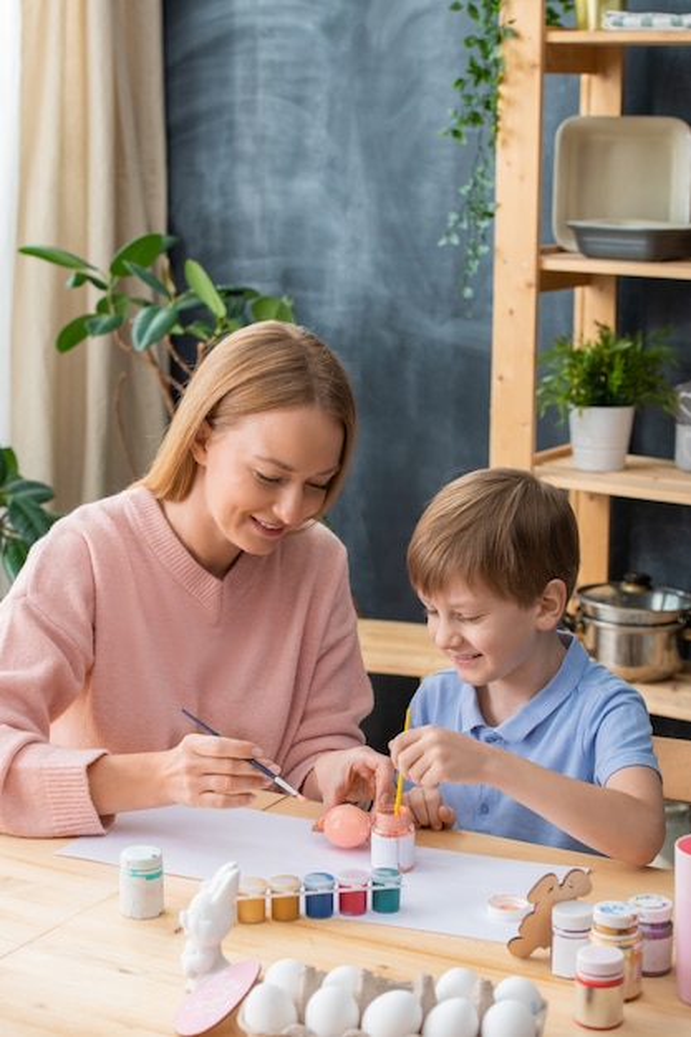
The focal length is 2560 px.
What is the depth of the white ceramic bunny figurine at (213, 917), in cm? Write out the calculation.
Opposite edges: (234, 862), (187, 987)
Actual size ≈ 11.6 cm
Size in the image = √((234 - 187)² + (987 - 862)²) = 134 px
Distance from the camera = focal length · actual size / size in the image = 2560 · 11.6 / 134 = 221.6 cm
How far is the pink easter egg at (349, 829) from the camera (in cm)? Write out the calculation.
Opposite edges: (322, 826), (370, 826)
Actual size ≈ 4.8 cm
Size in the image = 370 - 322 = 48 px
Distance from the camera = focal length · actual size / size in the image = 2560 · 4.8 / 48 = 256.0 cm
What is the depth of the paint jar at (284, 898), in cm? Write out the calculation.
Opposite edges: (284, 875), (284, 922)
Actual size ≈ 4.4 cm
Size in the image = 922 - 875 = 47 px
Distance from the camera = focal length · actual size / size in the image = 2560 · 4.4 / 47 = 239.7 cm
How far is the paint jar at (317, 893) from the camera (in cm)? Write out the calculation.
Opposite edges: (318, 872), (318, 919)
Actual size ≈ 4.4 cm
Size in the image = 919 - 872 = 47 px
Distance from the camera = focal length · actual size / size in the image = 2560 · 4.4 / 47 = 239.7 cm
